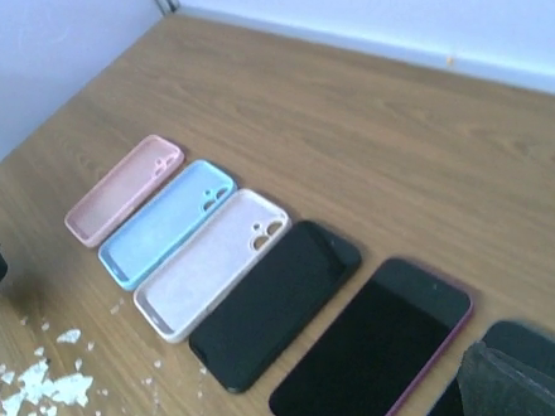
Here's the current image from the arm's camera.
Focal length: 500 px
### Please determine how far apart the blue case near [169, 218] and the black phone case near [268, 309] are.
166 millimetres

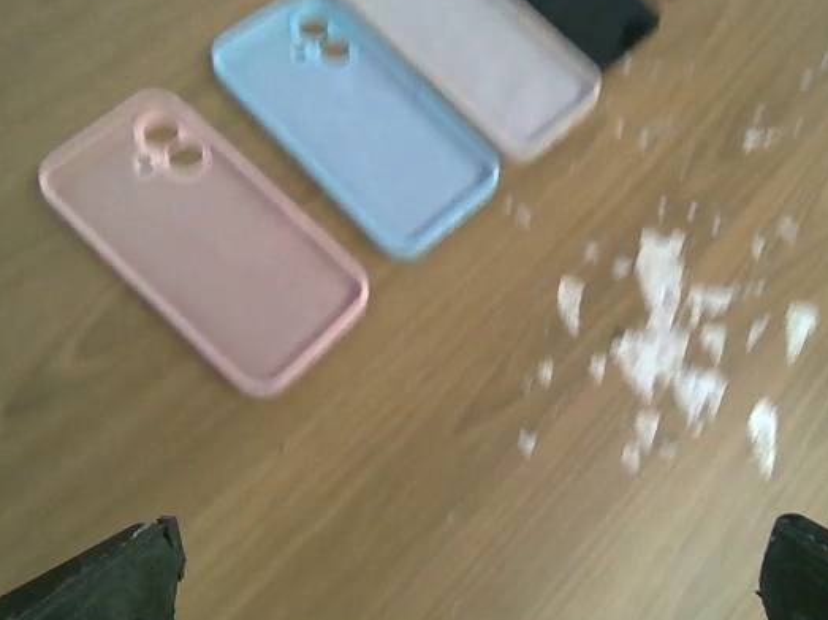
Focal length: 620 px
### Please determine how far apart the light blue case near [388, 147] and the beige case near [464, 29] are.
91 millimetres

